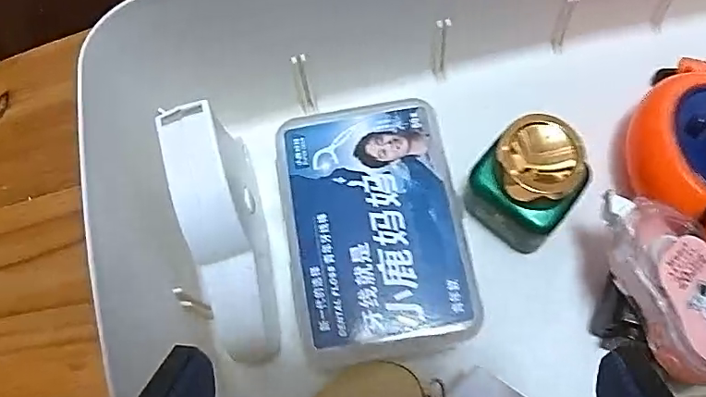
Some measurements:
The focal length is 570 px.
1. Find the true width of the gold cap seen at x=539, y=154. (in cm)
The gold cap seen at x=539, y=154: about 3.0 centimetres.
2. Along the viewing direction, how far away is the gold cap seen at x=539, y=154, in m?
Looks like 0.183 metres.
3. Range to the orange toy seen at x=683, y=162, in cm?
The camera is 19.0 centimetres from the orange toy seen at x=683, y=162.
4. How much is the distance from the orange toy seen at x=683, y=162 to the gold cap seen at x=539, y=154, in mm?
Best guess: 58 millimetres.
